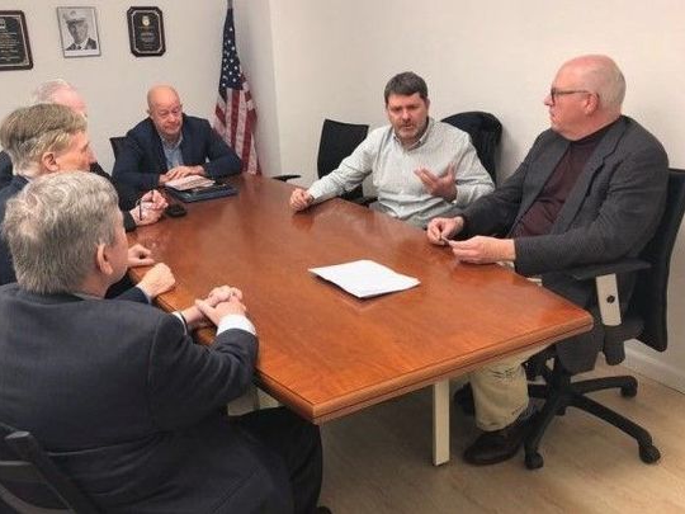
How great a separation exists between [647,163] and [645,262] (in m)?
0.31

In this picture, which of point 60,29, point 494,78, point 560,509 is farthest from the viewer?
point 60,29

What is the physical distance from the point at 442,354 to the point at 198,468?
0.55 metres

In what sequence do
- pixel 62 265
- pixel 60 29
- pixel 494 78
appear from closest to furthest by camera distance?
1. pixel 62 265
2. pixel 494 78
3. pixel 60 29

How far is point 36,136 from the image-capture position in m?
1.81

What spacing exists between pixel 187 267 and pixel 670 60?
6.22ft

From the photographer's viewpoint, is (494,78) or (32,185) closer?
(32,185)

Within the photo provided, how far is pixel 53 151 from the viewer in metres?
1.83

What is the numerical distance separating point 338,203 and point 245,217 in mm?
402

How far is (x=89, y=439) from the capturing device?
1075 millimetres

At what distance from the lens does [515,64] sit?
2.91m

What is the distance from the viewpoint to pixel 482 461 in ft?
7.05

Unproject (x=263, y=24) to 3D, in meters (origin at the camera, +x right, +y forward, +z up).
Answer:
(-0.55, 4.26, 1.61)

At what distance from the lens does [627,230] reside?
1.92m

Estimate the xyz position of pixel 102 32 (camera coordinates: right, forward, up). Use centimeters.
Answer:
(-161, 408, 151)

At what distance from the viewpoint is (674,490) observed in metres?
2.02

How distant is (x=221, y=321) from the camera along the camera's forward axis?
4.58ft

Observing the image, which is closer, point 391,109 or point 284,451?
point 284,451

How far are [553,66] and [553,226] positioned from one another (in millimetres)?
944

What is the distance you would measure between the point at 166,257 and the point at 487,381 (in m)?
1.15

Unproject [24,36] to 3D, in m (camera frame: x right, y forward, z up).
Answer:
(-2.01, 3.82, 1.39)

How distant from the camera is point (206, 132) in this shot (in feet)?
11.1

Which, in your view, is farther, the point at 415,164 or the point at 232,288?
the point at 415,164
